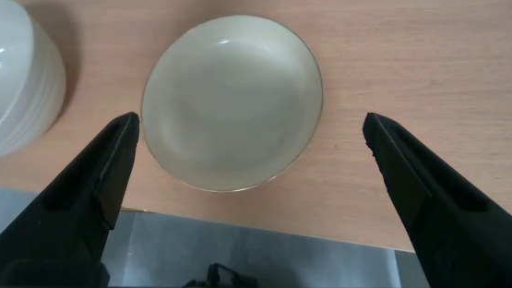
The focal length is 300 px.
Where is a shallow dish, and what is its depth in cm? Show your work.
Location: (232, 101)
Edge pixels: (165, 170), (298, 36)
Size in pixels = √((298 - 165)² + (170 - 36)²) = 189 px
Real size ≈ 14.2 cm
Distance from the camera = focal length · real size / size in pixels = 300 · 14.2 / 189 = 22.5 cm
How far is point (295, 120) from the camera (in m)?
0.23
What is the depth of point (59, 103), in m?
0.27
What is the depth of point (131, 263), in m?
1.05
